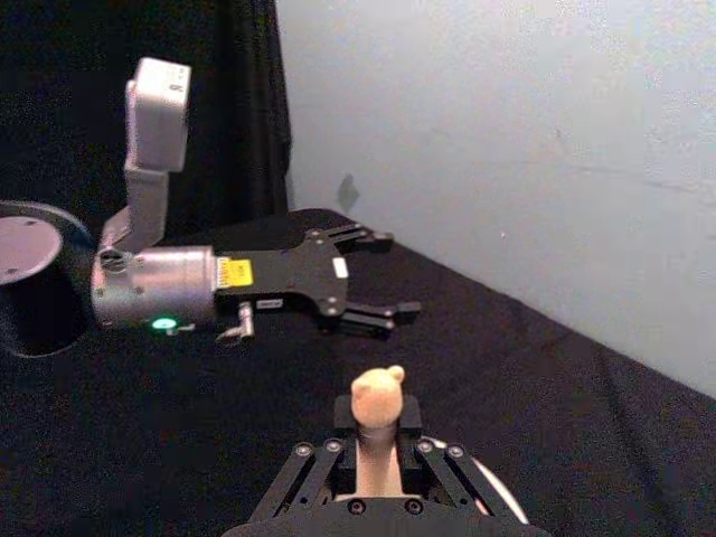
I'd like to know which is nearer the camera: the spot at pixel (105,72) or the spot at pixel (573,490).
the spot at pixel (573,490)
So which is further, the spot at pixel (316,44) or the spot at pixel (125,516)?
the spot at pixel (316,44)
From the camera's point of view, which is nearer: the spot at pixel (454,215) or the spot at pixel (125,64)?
the spot at pixel (454,215)
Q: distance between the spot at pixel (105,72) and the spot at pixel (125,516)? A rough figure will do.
734 millimetres
